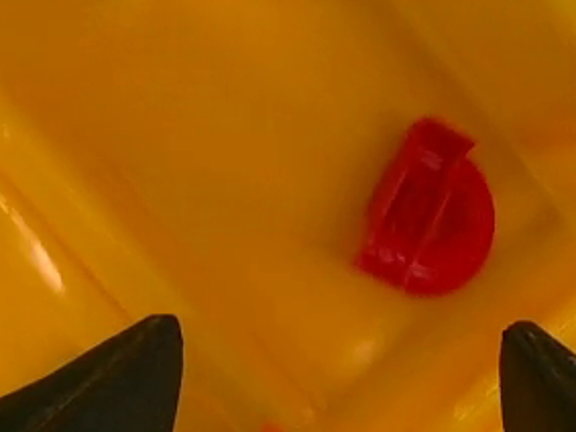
Weighing point column 524, row 51 against point column 434, row 172 for camera distance, the nearer is point column 524, row 51.
In camera coordinates, point column 497, row 306 has a depth of 23.0 cm.
The depth at point column 454, row 290 is 23.0 cm.
Point column 489, row 398 appears at a camera distance of 19.8 cm.
The depth at point column 169, row 406 is 14.6 cm.
The camera's distance to point column 53, row 247 comes out to 16.0 cm.
distance from point column 524, row 51 to point column 434, row 172 is roughly 4.8 cm
distance from point column 169, row 406 to point column 497, row 306 is roughly 11.9 cm
